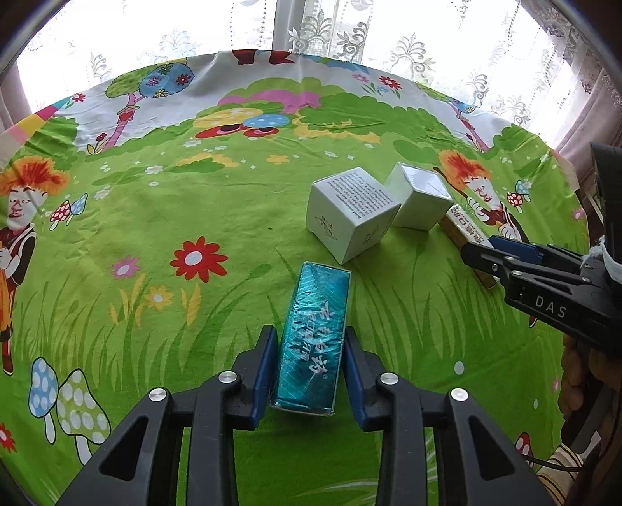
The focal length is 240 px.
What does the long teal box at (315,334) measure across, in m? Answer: 0.026
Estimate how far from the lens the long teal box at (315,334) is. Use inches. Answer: 3.9
